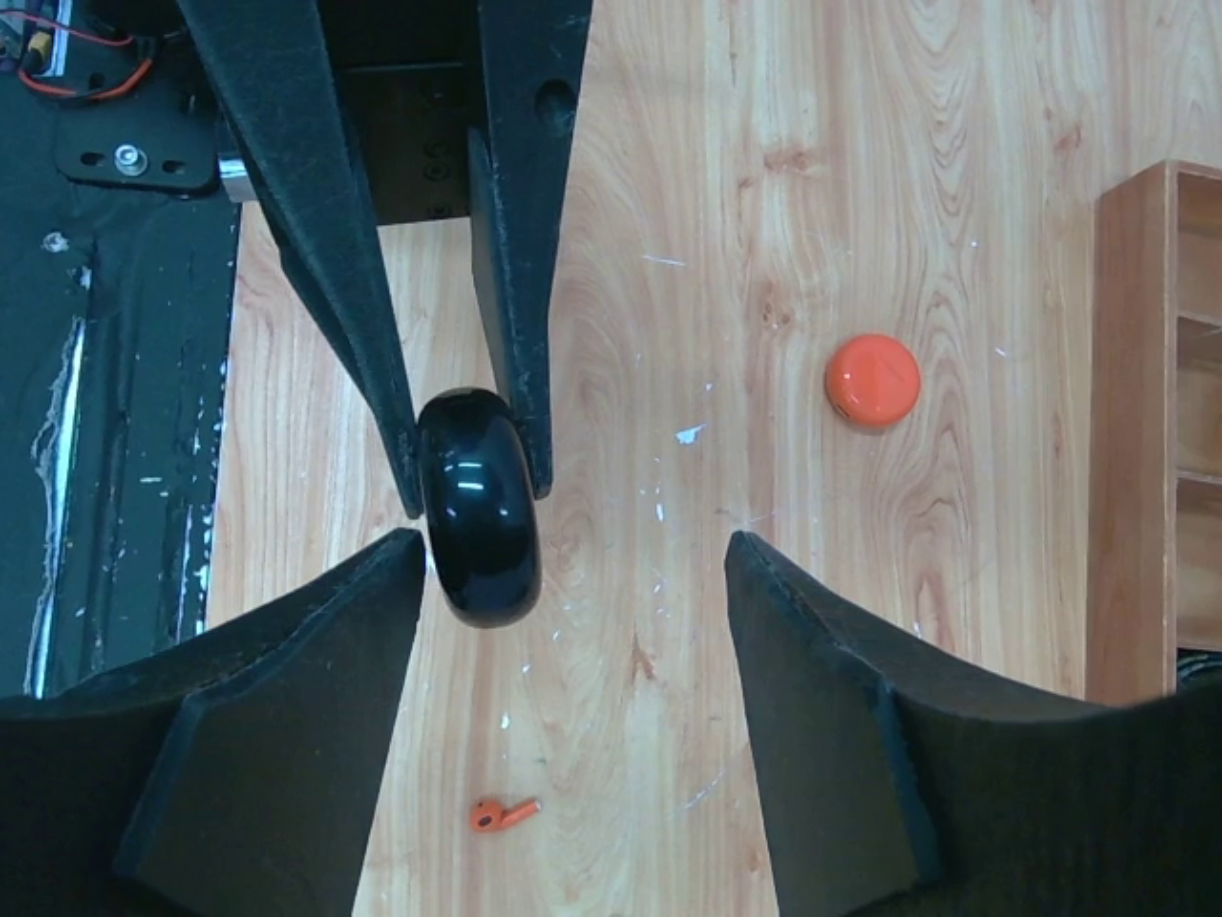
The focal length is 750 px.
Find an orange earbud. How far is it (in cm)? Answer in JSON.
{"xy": [489, 816], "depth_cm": 34.1}
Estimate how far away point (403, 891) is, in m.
0.335
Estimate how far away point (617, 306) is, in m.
0.386
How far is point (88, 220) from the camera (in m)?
0.345
